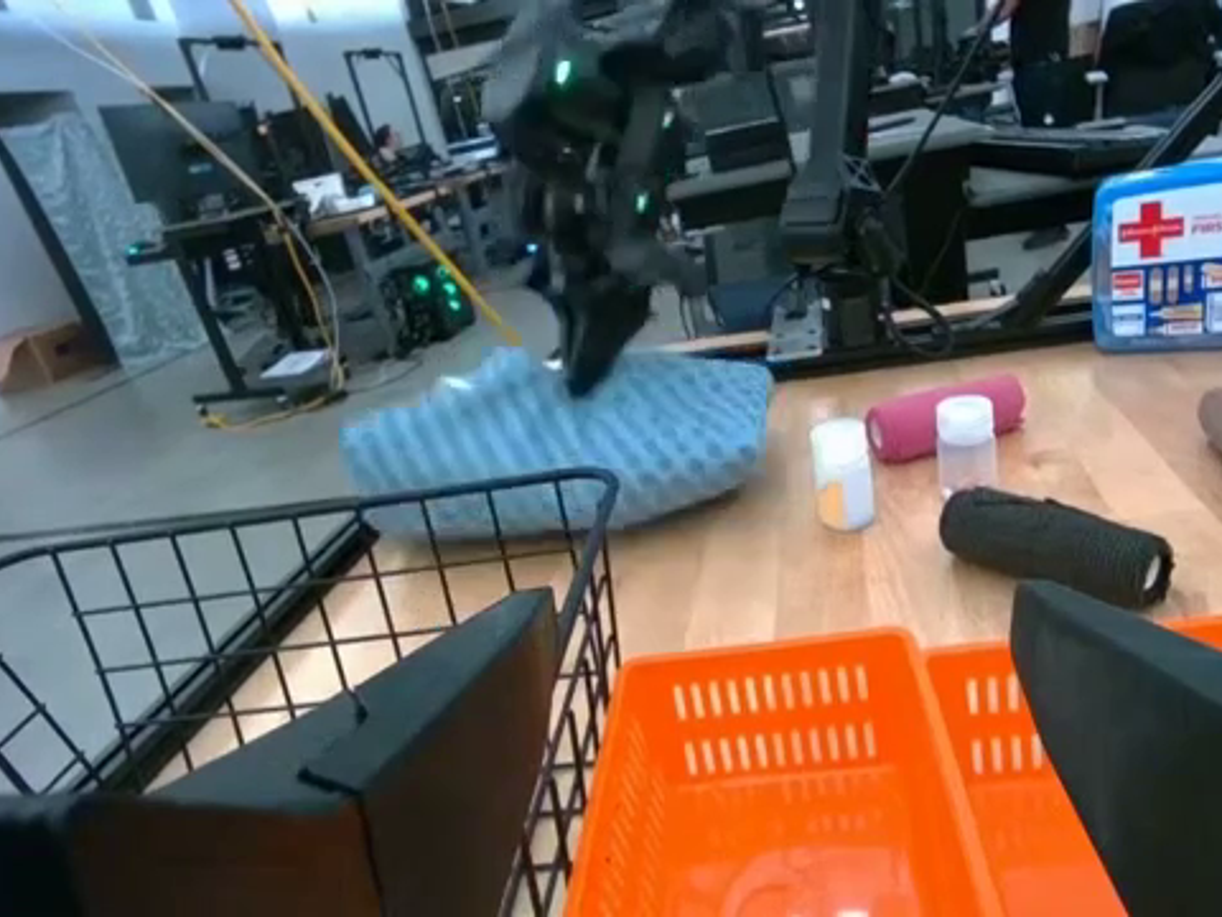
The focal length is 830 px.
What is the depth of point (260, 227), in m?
3.830
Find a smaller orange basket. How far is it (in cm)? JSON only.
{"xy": [775, 780], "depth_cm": 32.4}
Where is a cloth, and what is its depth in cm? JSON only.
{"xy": [668, 424], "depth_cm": 55.3}
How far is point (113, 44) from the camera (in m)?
4.465
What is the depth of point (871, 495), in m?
0.486
